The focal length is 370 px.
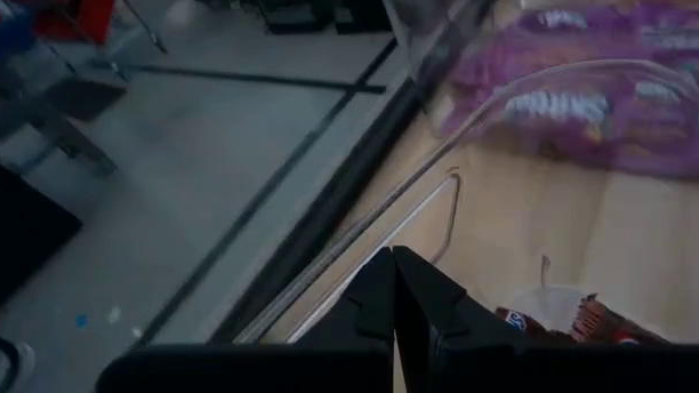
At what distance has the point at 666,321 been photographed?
14.8 cm

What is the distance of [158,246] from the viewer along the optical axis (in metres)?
1.583

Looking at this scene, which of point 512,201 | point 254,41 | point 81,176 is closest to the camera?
point 512,201

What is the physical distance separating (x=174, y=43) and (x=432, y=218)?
376.9 centimetres

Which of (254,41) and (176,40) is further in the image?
(176,40)

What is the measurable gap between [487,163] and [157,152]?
2.244 metres

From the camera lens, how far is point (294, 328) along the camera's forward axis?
200 millimetres

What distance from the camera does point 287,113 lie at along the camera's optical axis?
6.346 feet

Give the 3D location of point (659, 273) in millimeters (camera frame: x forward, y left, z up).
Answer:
(160, -137, -34)

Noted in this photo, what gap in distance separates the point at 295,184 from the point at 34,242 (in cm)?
130.0

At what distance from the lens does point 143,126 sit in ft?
7.910

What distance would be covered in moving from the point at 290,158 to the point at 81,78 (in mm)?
3067

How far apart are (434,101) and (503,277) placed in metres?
0.140

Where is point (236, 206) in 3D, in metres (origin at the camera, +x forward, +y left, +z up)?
(1.588, 0.481, -0.042)

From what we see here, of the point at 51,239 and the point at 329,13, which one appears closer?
the point at 51,239

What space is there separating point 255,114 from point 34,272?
1.303 m

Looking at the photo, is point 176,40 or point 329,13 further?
point 176,40

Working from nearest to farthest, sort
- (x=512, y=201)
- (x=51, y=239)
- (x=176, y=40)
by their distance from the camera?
(x=512, y=201) → (x=51, y=239) → (x=176, y=40)

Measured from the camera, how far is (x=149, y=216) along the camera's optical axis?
1.747m

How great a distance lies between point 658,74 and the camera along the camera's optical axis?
20.0cm

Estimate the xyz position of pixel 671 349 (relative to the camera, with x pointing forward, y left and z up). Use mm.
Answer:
(35, -31, -15)

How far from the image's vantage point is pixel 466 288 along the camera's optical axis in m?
0.185

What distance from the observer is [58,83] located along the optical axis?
3.366 meters
